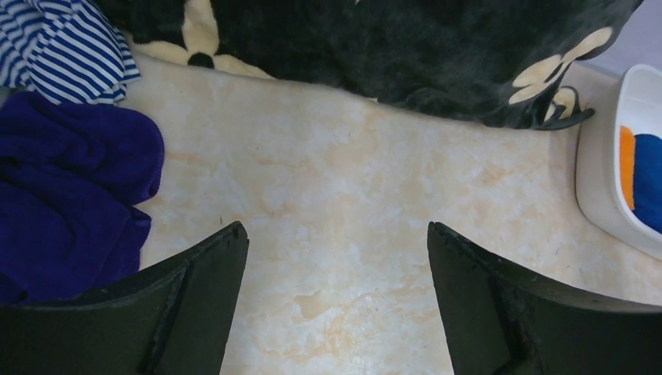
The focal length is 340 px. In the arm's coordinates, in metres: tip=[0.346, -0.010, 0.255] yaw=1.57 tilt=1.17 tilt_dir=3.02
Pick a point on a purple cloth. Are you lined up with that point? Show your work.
Purple cloth: at (81, 150)
Going straight down, the gripper lands at: (278, 263)
Error right in the image ≈ -0.190 m
Error up in the image ≈ 0.095 m
Image right, in the arm's axes = (cos(yaw), sin(yaw)) = (cos(1.57), sin(1.57)) = (0.001, 1.000)
Image up, in the arm's axes = (-sin(yaw), cos(yaw)) = (-1.000, 0.001)
Move = error right · image right + error up · image up = -0.190 · (0.001, 1.000) + 0.095 · (-1.000, 0.001) = (-0.095, -0.190) m
Target = tip + move = (0.346, -0.010) + (-0.095, -0.190) = (0.251, -0.200) m
Distance to move = √((-0.095)² + (-0.190)²) = 0.212 m
Lined up (within 0.02 m)? 0.212 ≥ 0.02, so no
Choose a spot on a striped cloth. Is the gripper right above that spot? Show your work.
Striped cloth: at (65, 54)
Going straight down, the gripper lands at: (278, 263)
Error right in the image ≈ -0.204 m
Error up in the image ≈ 0.171 m
Image right, in the arm's axes = (cos(yaw), sin(yaw)) = (cos(1.57), sin(1.57)) = (0.001, 1.000)
Image up, in the arm's axes = (-sin(yaw), cos(yaw)) = (-1.000, 0.001)
Move = error right · image right + error up · image up = -0.204 · (0.001, 1.000) + 0.171 · (-1.000, 0.001) = (-0.171, -0.204) m
Target = tip + move = (0.346, -0.010) + (-0.171, -0.204) = (0.175, -0.214) m
Distance to move = √((-0.171)² + (-0.204)²) = 0.266 m
Lined up (within 0.02 m)? 0.266 ≥ 0.02, so no
